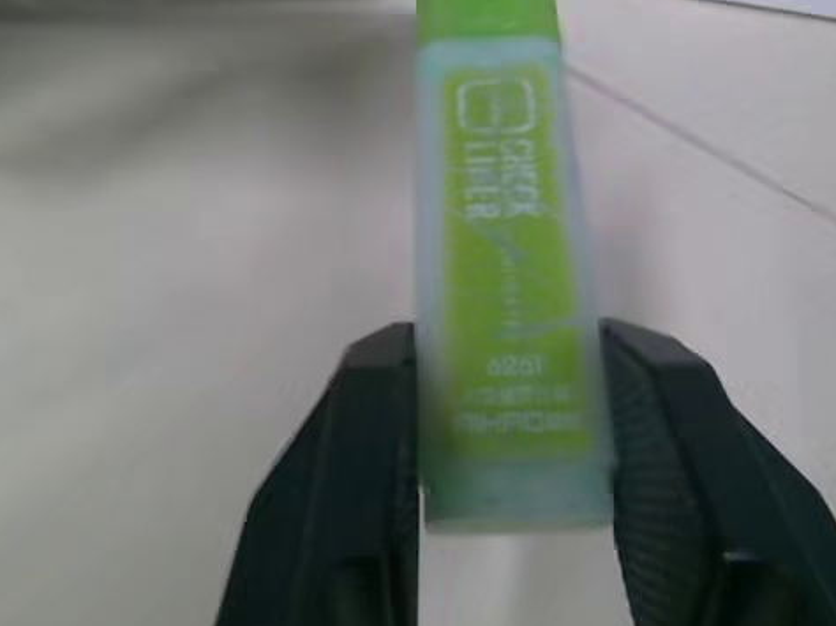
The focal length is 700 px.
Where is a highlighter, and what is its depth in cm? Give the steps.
Position in the image: (505, 297)
Edge pixels: (416, 222), (580, 218)
Size in pixels = sqrt((580 - 416)^2 + (222 - 218)^2) = 164 px
Real size ≈ 2.2 cm
Distance from the camera = focal length * real size / size in pixels = 700 * 2.2 / 164 = 9.4 cm
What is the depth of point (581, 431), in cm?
8.1
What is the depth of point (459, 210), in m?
0.094
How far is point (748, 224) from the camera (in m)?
0.245
